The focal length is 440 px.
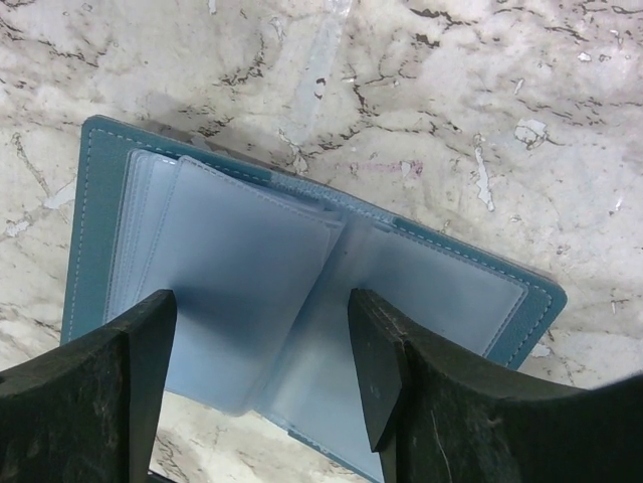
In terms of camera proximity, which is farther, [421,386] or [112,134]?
[112,134]

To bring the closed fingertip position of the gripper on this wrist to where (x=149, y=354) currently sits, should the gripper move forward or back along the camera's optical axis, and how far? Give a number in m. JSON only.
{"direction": "back", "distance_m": 0.036}

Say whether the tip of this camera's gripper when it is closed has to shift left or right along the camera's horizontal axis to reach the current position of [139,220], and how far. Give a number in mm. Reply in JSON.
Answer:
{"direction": "left", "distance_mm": 40}

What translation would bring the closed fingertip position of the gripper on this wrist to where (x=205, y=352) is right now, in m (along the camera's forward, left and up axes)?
(0.006, 0.022, -0.021)

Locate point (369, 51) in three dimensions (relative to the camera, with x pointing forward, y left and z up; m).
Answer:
(0.126, -0.013, 0.054)

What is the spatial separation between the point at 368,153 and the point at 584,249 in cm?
7.1

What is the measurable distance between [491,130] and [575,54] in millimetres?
26

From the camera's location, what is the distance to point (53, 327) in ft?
0.631

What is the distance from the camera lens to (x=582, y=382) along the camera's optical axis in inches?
6.10

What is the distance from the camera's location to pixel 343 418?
16.9cm

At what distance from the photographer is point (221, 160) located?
5.26 inches

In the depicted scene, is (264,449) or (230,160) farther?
(264,449)

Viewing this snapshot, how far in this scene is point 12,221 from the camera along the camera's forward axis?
0.173 metres

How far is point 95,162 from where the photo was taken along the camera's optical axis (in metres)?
0.134

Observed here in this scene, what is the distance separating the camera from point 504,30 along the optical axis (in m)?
0.119

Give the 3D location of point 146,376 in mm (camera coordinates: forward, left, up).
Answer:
(110, 46, -35)

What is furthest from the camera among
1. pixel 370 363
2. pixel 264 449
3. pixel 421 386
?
pixel 264 449

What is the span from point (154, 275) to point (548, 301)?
12.7 centimetres

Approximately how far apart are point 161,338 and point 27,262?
0.102 meters

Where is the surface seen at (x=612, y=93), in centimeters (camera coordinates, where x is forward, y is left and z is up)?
(12.0, -7.6, 3.9)

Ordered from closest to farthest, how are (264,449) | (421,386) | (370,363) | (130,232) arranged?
(421,386)
(370,363)
(130,232)
(264,449)

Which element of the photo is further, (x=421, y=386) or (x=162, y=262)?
(x=162, y=262)

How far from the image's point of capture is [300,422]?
0.174 meters

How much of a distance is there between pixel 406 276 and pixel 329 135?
0.052 m

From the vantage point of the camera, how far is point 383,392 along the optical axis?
106 millimetres

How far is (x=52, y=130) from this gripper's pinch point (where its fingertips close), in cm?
10.0
